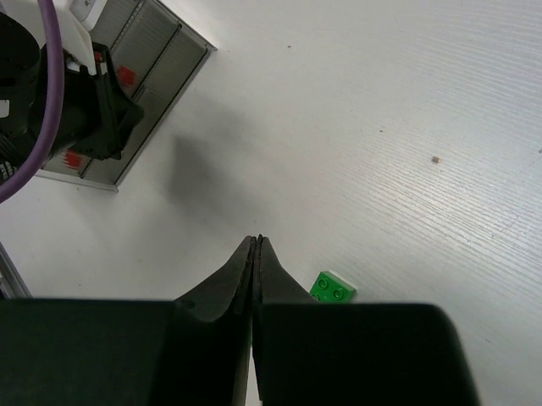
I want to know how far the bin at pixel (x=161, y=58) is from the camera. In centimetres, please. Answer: 39.1 cm
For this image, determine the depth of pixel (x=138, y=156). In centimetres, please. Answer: 48.0 cm
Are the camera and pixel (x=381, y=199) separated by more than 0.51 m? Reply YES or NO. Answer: NO
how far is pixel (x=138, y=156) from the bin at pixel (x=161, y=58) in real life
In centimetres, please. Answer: 14.9 cm
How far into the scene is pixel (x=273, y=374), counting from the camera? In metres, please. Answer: 0.030 m
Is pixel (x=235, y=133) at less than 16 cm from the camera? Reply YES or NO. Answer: NO
